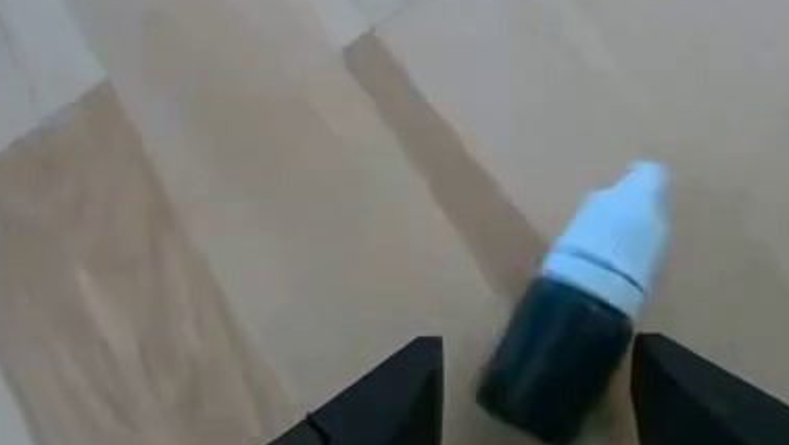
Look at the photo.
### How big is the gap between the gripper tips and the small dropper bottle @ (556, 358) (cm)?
I'd put it at 1.0 centimetres.

